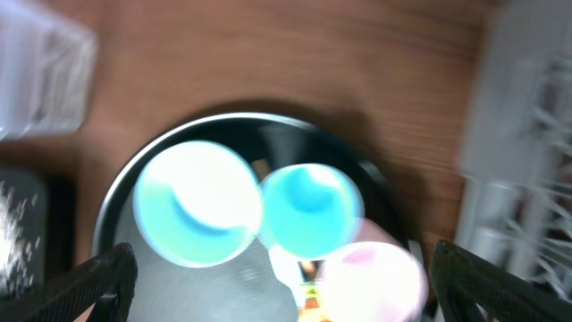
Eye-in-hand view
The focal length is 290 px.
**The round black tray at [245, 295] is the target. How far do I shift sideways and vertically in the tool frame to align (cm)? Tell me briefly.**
Move 4.4 cm to the left and 20.4 cm down.

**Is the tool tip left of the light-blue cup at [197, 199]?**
No.

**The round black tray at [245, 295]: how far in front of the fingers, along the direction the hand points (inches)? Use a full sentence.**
Along the tool axis, the round black tray at [245, 295] sits beyond the tool tip by 6.3 in.

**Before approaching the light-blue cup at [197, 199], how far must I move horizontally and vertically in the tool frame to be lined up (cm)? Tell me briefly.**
Shift 9.5 cm to the left and 10.1 cm down.

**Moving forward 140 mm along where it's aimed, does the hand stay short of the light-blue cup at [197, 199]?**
Yes.

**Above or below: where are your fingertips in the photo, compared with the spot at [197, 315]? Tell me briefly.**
The fingertips appear above the spot at [197, 315] in the photo.

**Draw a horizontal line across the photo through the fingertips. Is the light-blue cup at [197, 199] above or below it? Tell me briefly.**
In the photo, the light-blue cup at [197, 199] is above the fingertips.

